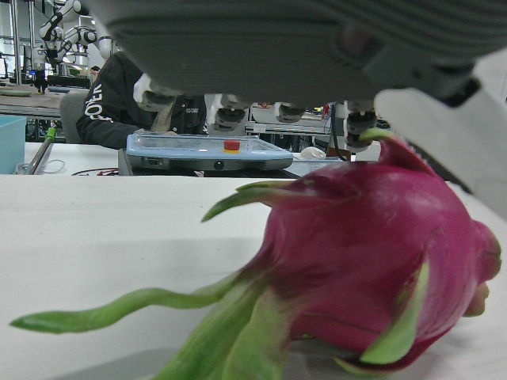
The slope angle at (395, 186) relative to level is 29 deg.
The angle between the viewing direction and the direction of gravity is 74 deg.
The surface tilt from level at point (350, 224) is 62 deg.
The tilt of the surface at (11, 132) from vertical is 2 deg.
